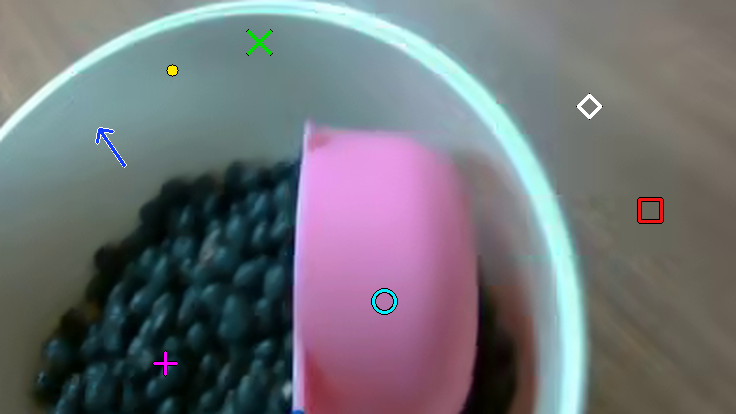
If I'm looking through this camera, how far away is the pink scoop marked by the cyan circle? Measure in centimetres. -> about 11.7 cm
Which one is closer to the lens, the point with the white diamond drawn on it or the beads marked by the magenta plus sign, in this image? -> the beads marked by the magenta plus sign
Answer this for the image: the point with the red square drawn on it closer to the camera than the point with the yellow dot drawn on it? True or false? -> false
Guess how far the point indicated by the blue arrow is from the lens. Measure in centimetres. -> about 17.6 cm
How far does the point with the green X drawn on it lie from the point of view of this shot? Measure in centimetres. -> about 16.0 cm
